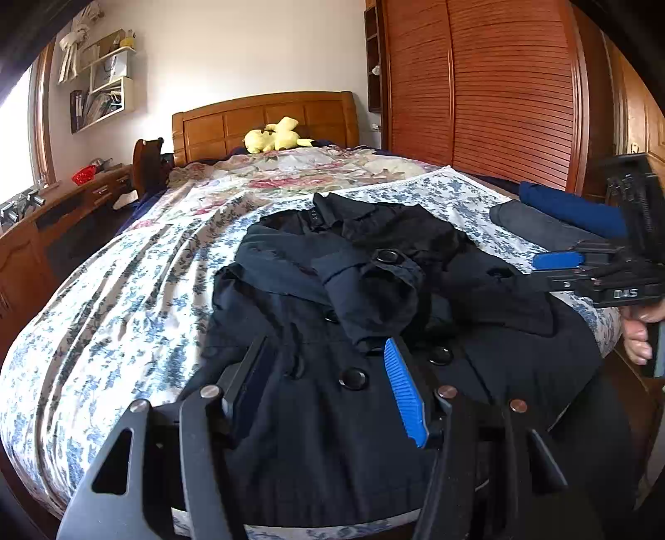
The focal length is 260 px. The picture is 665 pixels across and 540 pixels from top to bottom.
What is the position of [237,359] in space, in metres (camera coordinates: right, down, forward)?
(-0.091, 0.082, 0.229)

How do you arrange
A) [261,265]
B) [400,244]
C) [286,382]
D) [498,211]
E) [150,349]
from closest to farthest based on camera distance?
1. [286,382]
2. [150,349]
3. [261,265]
4. [400,244]
5. [498,211]

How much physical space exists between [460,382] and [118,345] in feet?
1.404

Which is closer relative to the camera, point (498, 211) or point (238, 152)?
point (498, 211)

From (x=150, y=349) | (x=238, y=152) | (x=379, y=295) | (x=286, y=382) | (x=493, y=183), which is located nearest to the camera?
(x=286, y=382)

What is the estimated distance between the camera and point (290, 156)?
1.466 metres

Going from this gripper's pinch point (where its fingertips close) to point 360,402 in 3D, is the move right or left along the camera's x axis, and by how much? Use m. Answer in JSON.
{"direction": "right", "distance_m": 0.025}

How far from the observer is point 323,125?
5.744 feet

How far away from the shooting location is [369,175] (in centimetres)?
102.9

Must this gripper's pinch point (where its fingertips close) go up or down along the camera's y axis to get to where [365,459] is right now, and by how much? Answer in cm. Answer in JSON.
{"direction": "down", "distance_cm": 10.0}

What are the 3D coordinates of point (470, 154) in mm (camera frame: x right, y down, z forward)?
(658, -573, 972)

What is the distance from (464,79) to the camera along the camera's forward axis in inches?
31.63

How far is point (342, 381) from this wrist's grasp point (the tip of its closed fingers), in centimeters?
9.9

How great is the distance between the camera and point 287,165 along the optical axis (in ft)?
4.584

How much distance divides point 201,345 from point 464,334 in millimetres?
297

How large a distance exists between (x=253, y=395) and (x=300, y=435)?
11.8 cm

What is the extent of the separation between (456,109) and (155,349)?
4.662ft

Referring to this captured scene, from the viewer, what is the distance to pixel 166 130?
144.6cm

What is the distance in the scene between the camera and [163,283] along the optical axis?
0.382 m

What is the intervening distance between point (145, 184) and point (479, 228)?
1464 millimetres

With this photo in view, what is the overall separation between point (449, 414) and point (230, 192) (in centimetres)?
106.3

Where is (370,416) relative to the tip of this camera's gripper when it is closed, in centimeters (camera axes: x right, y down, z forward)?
(3.2, 7.7, 5.0)

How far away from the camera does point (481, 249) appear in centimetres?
45.3

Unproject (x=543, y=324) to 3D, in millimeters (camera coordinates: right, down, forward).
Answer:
(253, 57, 220)

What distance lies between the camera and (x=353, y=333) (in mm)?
241

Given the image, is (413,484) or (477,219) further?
(477,219)

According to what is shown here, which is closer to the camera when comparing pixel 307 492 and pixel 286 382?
pixel 307 492
